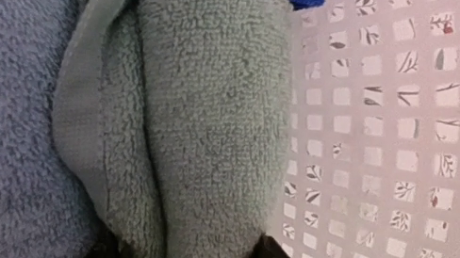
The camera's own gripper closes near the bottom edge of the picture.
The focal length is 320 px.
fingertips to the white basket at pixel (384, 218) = 16 centimeters
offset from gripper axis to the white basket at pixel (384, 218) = right 13 centimeters, down 6 centimeters
